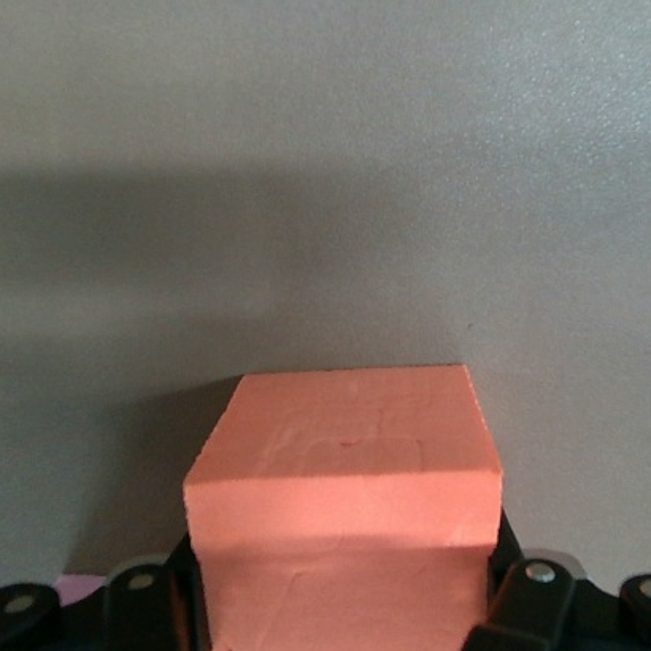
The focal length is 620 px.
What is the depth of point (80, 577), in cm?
18.5
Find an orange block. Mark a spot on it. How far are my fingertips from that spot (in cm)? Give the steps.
Where the fingertips would meet: pixel (355, 513), depth ≈ 16.4 cm
Orange block: pixel (345, 489), depth ≈ 11.5 cm
Ahead = object depth - fingertip depth = 11.5 - 16.4 = -4.9 cm
Right of the fingertips ≈ 0.1 cm
Down from the fingertips ≈ -2.2 cm
Straight-line distance = √(ahead² + right² + down²) = √((-4.9)² + 0.1² + (-2.2)²) = 5.4 cm
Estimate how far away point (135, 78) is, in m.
0.155
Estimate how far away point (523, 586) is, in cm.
10.9
